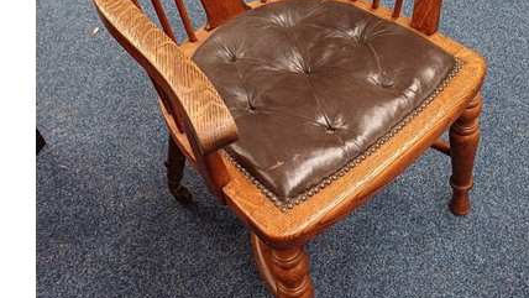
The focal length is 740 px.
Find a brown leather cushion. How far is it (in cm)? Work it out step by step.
Position in the image: (317, 89)
Endpoints: (230, 109), (452, 57)
Size in the image = √((452 − 230)² + (109 − 57)²) = 228 px
Real size ≈ 42.7 cm
Distance = focal length × real size ÷ size in the image = 740 × 42.7 ÷ 228 = 138.6 cm
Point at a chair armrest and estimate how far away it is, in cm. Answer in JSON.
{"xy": [166, 68], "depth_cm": 109.8}
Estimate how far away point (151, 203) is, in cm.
182.3
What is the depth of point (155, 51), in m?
1.118
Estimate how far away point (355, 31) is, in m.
1.499
